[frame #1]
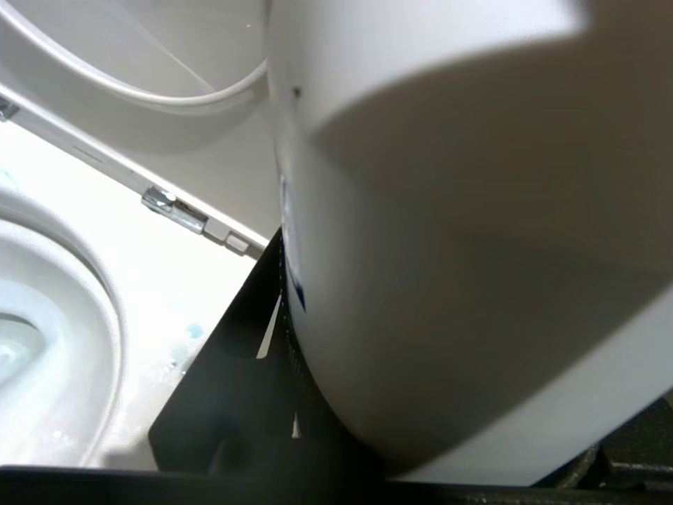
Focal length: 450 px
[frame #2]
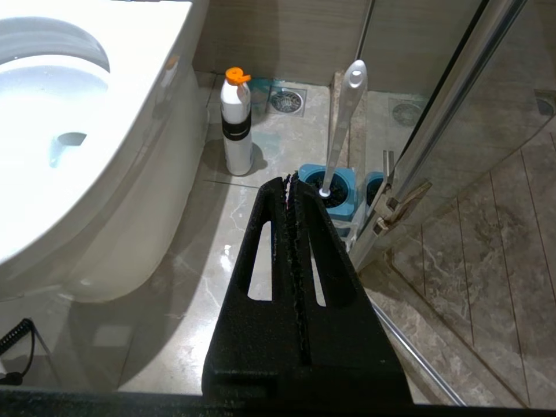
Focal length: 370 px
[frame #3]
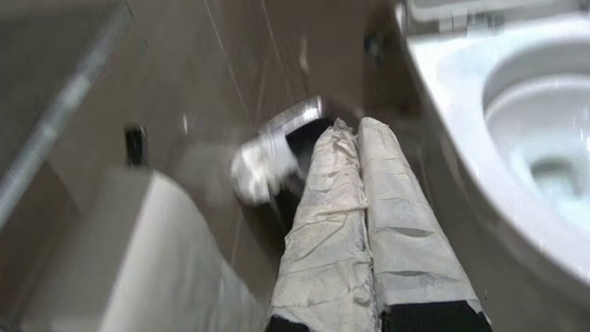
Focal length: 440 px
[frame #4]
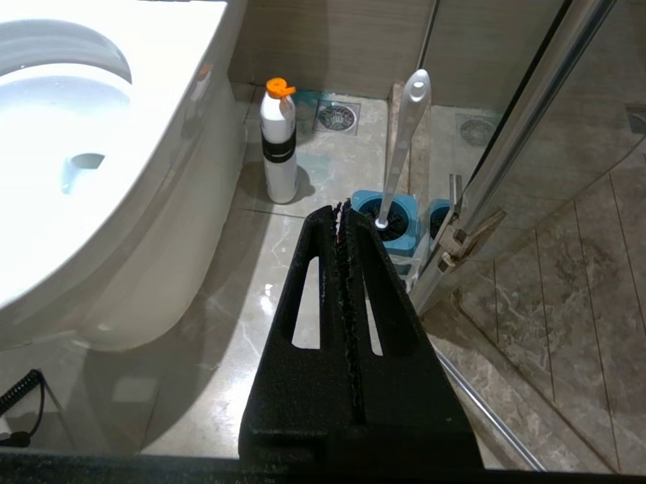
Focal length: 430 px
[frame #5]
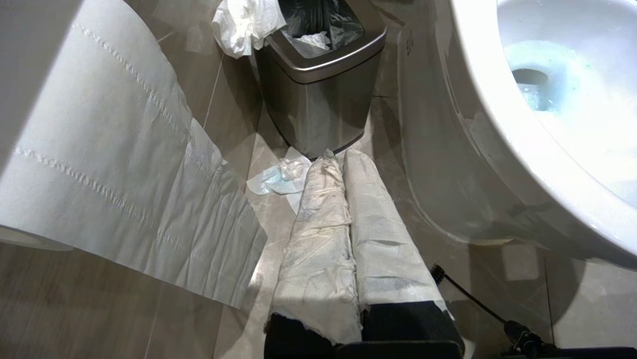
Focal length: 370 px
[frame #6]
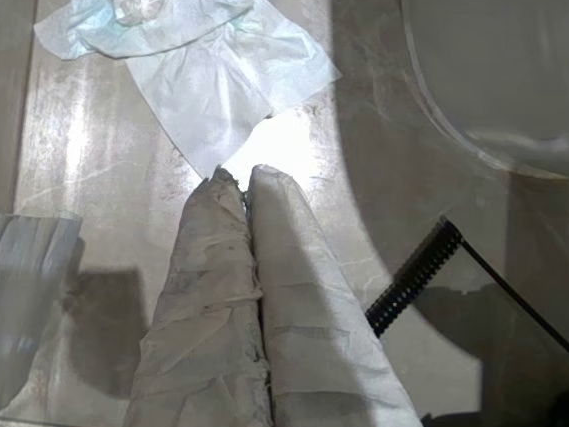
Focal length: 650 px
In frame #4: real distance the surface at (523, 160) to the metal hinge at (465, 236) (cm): 12.0
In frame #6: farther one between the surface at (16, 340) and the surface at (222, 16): surface at (222, 16)
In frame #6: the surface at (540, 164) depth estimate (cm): 60.7
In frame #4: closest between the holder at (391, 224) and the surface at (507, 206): surface at (507, 206)
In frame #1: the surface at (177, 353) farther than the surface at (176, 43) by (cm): 8.2
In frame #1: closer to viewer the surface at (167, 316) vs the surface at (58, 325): surface at (167, 316)
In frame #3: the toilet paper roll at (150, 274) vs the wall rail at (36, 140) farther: toilet paper roll
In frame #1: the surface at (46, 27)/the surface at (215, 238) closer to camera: surface at (46, 27)
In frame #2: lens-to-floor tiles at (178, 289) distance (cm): 72.5
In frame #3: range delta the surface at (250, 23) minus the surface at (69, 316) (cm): 67.2
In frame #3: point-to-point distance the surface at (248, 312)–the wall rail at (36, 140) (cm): 24.7
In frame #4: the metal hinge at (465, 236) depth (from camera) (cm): 46.2
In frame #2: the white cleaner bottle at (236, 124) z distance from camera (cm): 71.4
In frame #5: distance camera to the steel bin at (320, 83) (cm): 55.8
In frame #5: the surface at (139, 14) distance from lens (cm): 33.7
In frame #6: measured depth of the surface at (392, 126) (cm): 63.8
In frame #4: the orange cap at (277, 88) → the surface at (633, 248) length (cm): 71.4
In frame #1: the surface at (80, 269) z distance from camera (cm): 42.6
